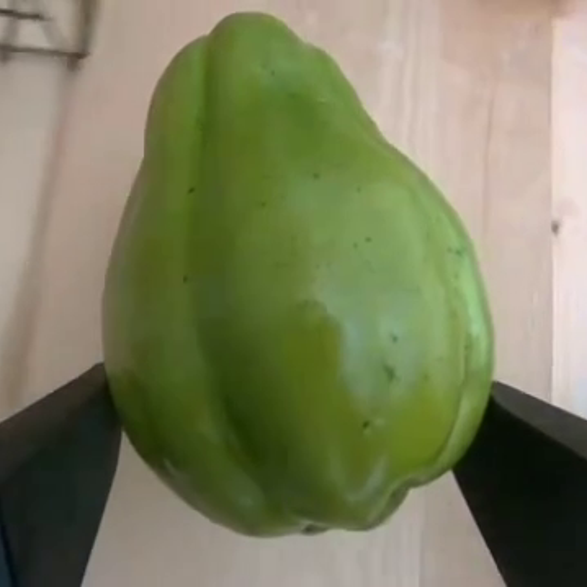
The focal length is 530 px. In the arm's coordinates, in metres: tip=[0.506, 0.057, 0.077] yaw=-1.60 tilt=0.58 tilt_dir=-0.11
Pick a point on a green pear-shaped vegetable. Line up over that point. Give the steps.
Green pear-shaped vegetable: pixel (298, 332)
Spot straight below the gripper: (291, 386)
Offset right in the picture ≈ -0.003 m
Offset up in the picture ≈ 0.007 m
Picture right, in the arm's axes = (cos(yaw), sin(yaw)) = (cos(-1.60), sin(-1.60)) = (-0.029, -1.000)
Picture up, in the arm's axes = (-sin(yaw), cos(yaw)) = (1.000, -0.029)
Move = offset right * picture right + offset up * picture up = -0.003 * (-0.029, -1.000) + 0.007 * (1.000, -0.029) = (0.007, 0.003) m
Goal = tip + move = (0.506, 0.057) + (0.007, 0.003) = (0.513, 0.060) m
Distance to move = sqrt(0.007^2 + 0.003^2) = 0.008 m
Lined up before the move (within 0.02 m)? 0.008 < 0.02, so yes
